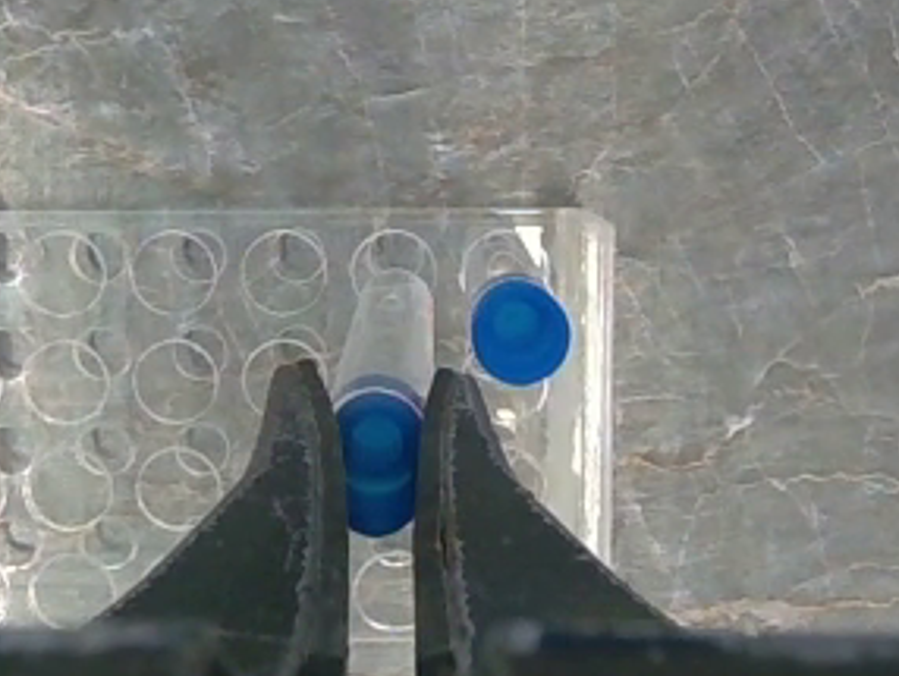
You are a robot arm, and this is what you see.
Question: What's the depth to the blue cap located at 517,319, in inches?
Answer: 6.2 inches

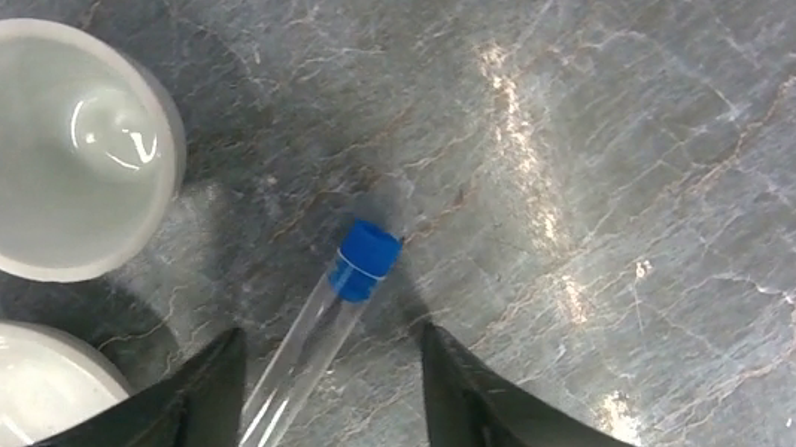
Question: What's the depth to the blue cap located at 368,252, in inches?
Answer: 5.3 inches

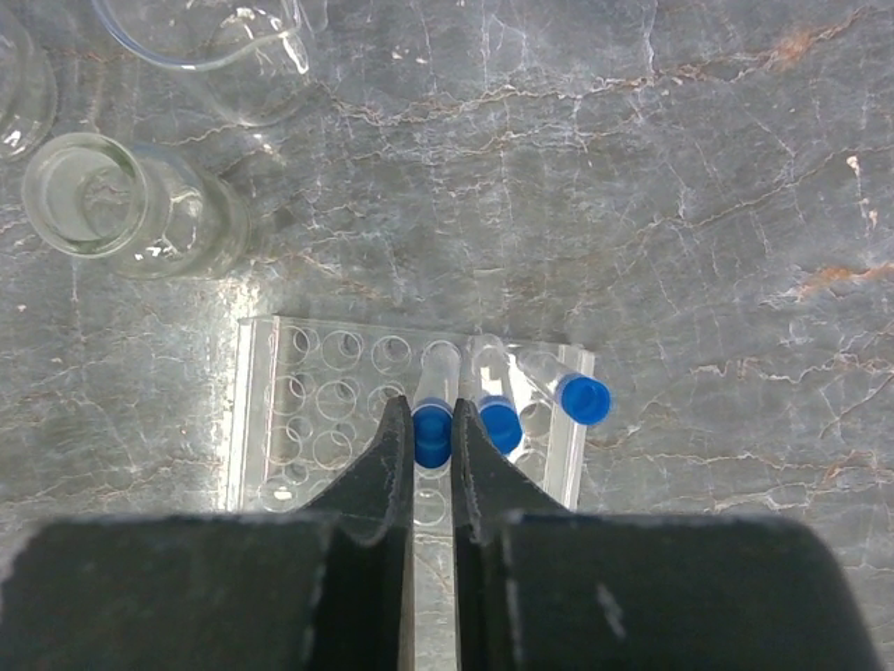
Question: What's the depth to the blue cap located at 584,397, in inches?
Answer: 5.9 inches

